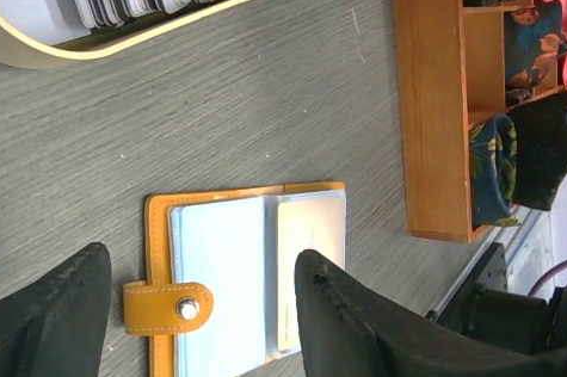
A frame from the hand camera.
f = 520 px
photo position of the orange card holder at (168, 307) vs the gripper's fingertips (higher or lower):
Lower
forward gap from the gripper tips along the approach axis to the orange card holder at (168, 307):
2.1 centimetres
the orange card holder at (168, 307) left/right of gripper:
Left
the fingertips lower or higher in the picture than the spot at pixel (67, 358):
Higher
